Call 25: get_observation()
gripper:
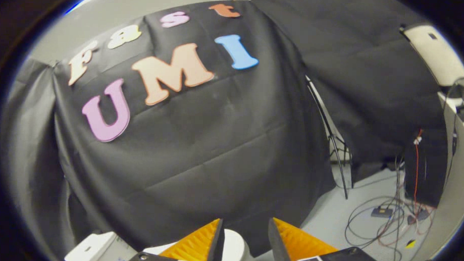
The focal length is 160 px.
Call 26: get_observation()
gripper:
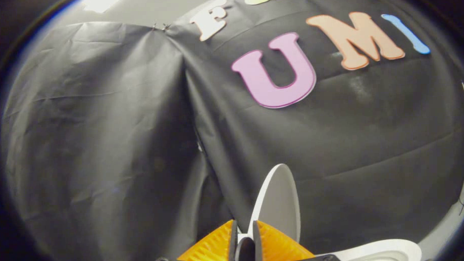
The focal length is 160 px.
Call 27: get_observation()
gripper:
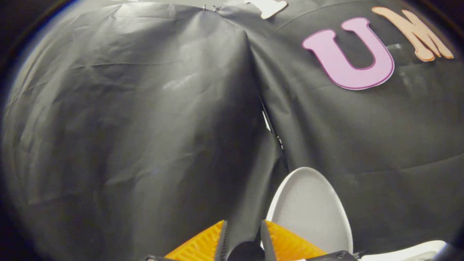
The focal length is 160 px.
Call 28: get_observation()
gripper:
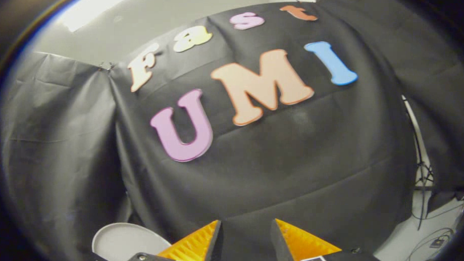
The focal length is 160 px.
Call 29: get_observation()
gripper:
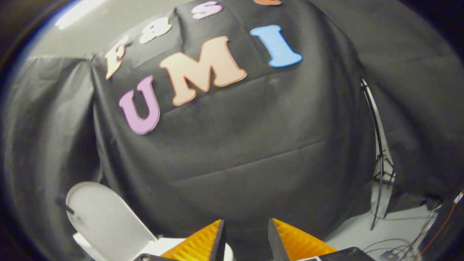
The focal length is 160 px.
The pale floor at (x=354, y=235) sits 45.3 centimetres from the camera.
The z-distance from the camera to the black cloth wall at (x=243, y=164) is 64.3 centimetres.
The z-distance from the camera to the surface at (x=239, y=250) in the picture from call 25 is 27.4 centimetres.
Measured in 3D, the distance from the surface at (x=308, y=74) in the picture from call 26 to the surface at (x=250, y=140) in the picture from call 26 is 35.1 centimetres.
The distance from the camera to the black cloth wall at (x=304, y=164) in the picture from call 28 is 52.1 centimetres.
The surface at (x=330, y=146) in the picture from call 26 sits 44.8 centimetres from the camera.
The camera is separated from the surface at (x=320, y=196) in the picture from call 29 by 58.9 centimetres.
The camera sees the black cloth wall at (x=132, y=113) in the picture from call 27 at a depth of 40.6 centimetres.
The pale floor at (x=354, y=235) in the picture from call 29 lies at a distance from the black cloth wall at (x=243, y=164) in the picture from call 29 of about 72.5 centimetres.
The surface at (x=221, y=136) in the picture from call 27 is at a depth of 49.2 centimetres.
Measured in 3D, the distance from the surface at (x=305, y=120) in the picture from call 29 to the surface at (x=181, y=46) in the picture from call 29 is 72.6 centimetres.
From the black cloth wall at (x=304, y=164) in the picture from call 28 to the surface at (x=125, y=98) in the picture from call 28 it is 103.7 centimetres.
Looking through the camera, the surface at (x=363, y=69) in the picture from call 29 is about 54.9 centimetres away.
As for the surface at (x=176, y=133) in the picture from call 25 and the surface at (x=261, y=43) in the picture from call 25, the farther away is the surface at (x=261, y=43) in the picture from call 25.
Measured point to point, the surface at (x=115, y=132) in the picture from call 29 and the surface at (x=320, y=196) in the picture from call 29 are 119.9 centimetres apart.
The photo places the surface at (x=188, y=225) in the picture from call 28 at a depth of 57.4 centimetres.
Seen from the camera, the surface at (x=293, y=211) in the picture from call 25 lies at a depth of 73.0 centimetres.
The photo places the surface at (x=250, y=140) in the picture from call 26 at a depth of 61.0 centimetres.
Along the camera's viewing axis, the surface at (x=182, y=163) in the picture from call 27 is 40.9 centimetres out.
